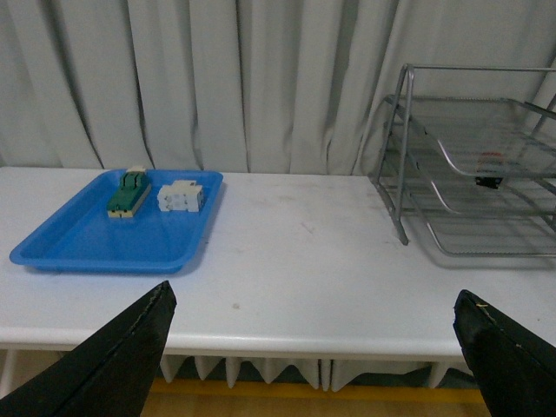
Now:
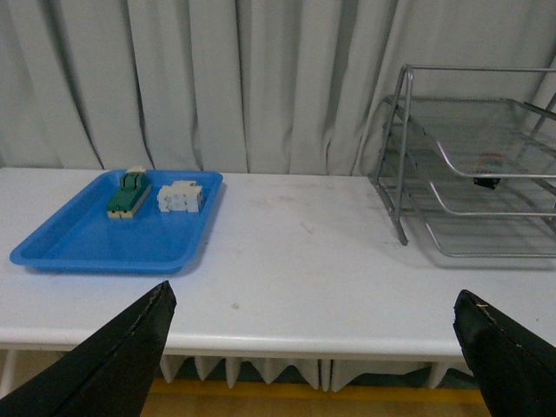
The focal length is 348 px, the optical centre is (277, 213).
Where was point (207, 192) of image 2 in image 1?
[207, 191]
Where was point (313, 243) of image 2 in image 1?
[313, 243]
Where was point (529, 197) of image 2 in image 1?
[530, 197]
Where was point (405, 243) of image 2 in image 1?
[406, 243]
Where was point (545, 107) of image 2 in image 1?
[546, 107]
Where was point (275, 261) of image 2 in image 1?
[276, 260]
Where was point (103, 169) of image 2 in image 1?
[103, 169]
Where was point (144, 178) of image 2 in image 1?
[144, 177]
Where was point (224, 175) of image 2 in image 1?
[224, 174]
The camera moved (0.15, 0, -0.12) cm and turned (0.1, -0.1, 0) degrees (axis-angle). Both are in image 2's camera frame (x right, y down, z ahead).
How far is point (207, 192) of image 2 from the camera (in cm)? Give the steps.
Same point in image 1: (207, 191)
Lens distortion: small
With the camera's turn undone = (207, 191) rotated by (-0.1, 0.1, 0) degrees = (208, 192)
Parallax in x = 208 - 207 = 1 px, too small to triangulate
Estimated depth ≈ 71.3 cm
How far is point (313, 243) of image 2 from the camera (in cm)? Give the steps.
Same point in image 1: (313, 243)
Lens distortion: small
With the camera's turn undone = (313, 243) rotated by (-0.1, 0.1, 0) degrees = (314, 244)
Parallax in x = 314 - 313 = 1 px, too small to triangulate
Estimated depth ≈ 57.8 cm
